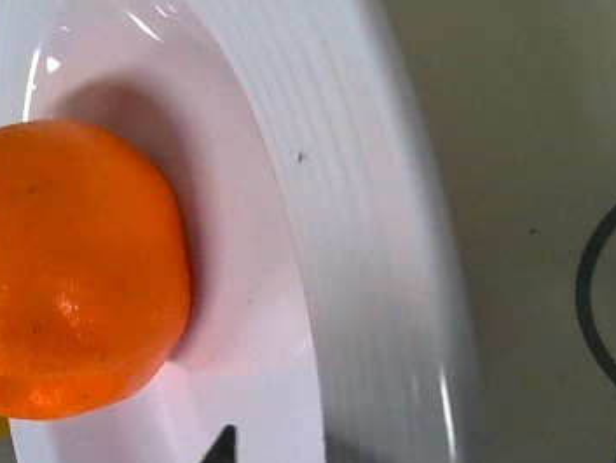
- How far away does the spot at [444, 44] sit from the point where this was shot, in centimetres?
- 11.4 cm
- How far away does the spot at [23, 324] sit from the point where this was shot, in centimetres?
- 13.8 cm
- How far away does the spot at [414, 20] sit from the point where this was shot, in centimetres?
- 11.8 cm
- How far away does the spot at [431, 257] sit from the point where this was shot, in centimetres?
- 6.2 cm
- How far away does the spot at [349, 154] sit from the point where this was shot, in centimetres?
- 7.1 cm
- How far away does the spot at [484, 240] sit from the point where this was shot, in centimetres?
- 11.2 cm
